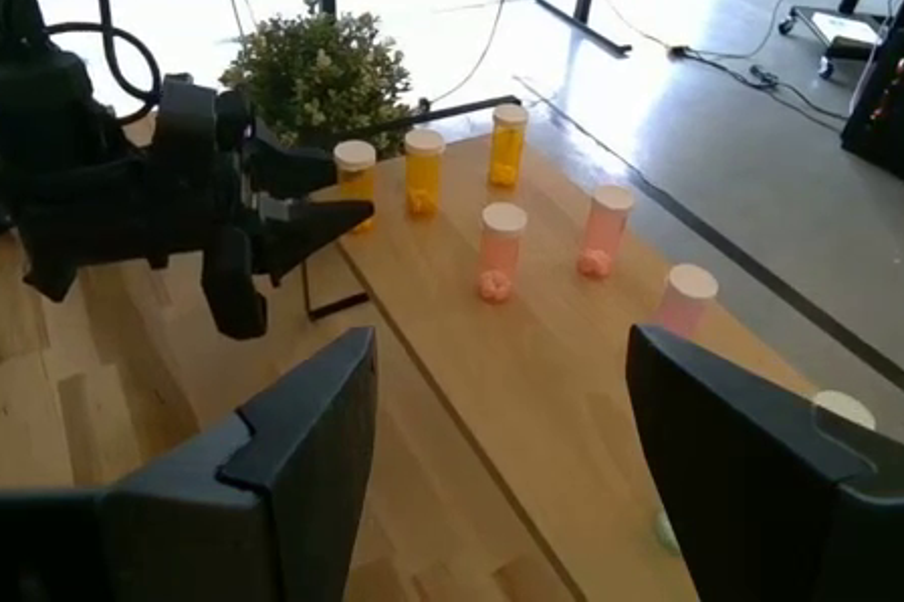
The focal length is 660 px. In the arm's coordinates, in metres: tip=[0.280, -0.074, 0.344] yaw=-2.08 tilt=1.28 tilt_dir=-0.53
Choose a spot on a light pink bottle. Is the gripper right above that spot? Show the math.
Light pink bottle: at (691, 287)
Where the gripper would land: below the picture
Gap right in the picture ≈ 0.126 m
Gap up in the picture ≈ 0.187 m
Picture right, in the arm's axes = (cos(yaw), sin(yaw)) = (cos(-2.08), sin(-2.08)) = (-0.487, -0.873)
Picture up, in the arm's axes = (-sin(yaw), cos(yaw)) = (0.873, -0.487)
Move = gap right × picture right + gap up × picture up = 0.126 × (-0.487, -0.873) + 0.187 × (0.873, -0.487) = (0.102, -0.201) m
Goal = tip + move = (0.280, -0.074) + (0.102, -0.201) = (0.382, -0.275) m
Distance to move = √(0.102² + (-0.201)²) = 0.225 m
Lined up (within 0.02 m)? 0.225 ≥ 0.02, so no
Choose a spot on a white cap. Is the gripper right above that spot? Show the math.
White cap: at (354, 154)
Where the gripper would land: below the picture
Gap right in the picture ≈ -0.069 m
Gap up in the picture ≈ 0.314 m
Picture right, in the arm's axes = (cos(yaw), sin(yaw)) = (cos(-2.08), sin(-2.08)) = (-0.487, -0.873)
Picture up, in the arm's axes = (-sin(yaw), cos(yaw)) = (0.873, -0.487)
Move = gap right × picture right + gap up × picture up = -0.069 × (-0.487, -0.873) + 0.314 × (0.873, -0.487) = (0.308, -0.093) m
Goal = tip + move = (0.280, -0.074) + (0.308, -0.093) = (0.588, -0.167) m
Distance to move = √(0.308² + (-0.093)²) = 0.322 m
Lined up (within 0.02 m)? 0.322 ≥ 0.02, so no
